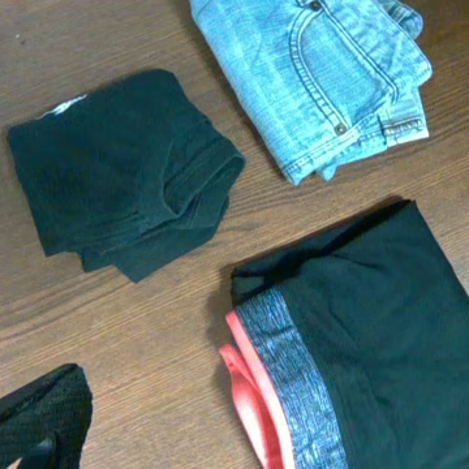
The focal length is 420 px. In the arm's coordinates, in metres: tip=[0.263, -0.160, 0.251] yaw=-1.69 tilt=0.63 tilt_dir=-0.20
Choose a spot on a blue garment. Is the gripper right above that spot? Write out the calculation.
Blue garment: at (326, 65)
Where the gripper would land: (273, 338)
Offset right in the image: about 0.040 m
Offset up in the image: about 0.221 m
Image right, in the arm's axes = (cos(yaw), sin(yaw)) = (cos(-1.69), sin(-1.69)) = (-0.119, -0.993)
Image up, in the arm's axes = (-sin(yaw), cos(yaw)) = (0.993, -0.119)
Move = offset right * image right + offset up * image up = 0.040 * (-0.119, -0.993) + 0.221 * (0.993, -0.119) = (0.215, -0.066) m
Target = tip + move = (0.263, -0.160) + (0.215, -0.066) = (0.478, -0.226) m
Length of the move = sqrt(0.215^2 + (-0.066)^2) = 0.225 m
Lined up (within 0.02 m)? 0.225 >= 0.02, so no
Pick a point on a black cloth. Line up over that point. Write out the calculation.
Black cloth: at (129, 167)
Where the gripper would land: (273, 338)
Offset right in the image: about -0.117 m
Offset up in the image: about 0.132 m
Image right, in the arm's axes = (cos(yaw), sin(yaw)) = (cos(-1.69), sin(-1.69)) = (-0.119, -0.993)
Image up, in the arm's axes = (-sin(yaw), cos(yaw)) = (0.993, -0.119)
Move = offset right * image right + offset up * image up = -0.117 * (-0.119, -0.993) + 0.132 * (0.993, -0.119) = (0.145, 0.100) m
Target = tip + move = (0.263, -0.160) + (0.145, 0.100) = (0.408, -0.060) m
Length of the move = sqrt(0.145^2 + 0.100^2) = 0.176 m
Already lined up (within 0.02 m)? 0.176 >= 0.02, so no
